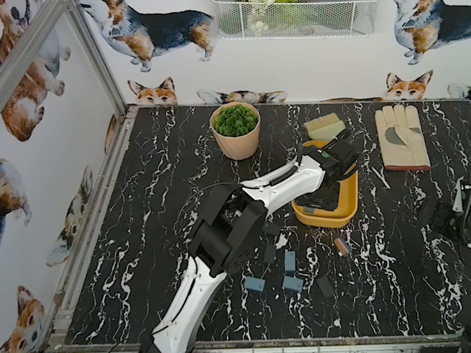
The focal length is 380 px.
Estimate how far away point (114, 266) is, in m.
0.899
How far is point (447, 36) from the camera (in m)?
1.092
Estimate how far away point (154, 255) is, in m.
0.916
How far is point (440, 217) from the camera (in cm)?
78.3
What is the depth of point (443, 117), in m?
1.210
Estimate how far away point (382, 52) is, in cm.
113.7
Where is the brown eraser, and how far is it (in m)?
(340, 245), 0.924 m
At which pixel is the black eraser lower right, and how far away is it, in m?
(324, 285), 0.864 m
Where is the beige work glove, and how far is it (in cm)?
(400, 126), 116.0 cm
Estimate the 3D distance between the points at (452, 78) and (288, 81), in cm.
53.3
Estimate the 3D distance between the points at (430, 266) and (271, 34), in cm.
67.9
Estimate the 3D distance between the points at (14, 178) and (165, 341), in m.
0.453
